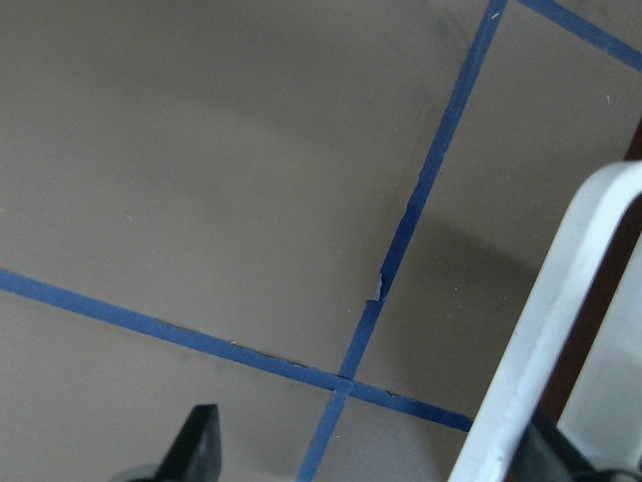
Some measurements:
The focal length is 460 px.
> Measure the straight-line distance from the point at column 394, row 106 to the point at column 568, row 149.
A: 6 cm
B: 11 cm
B
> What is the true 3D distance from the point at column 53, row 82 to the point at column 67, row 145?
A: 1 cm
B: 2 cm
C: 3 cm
C
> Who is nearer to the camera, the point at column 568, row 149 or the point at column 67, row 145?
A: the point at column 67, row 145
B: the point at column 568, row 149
A
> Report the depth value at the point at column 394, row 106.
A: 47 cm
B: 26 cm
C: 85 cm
B
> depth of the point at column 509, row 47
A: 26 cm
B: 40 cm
A
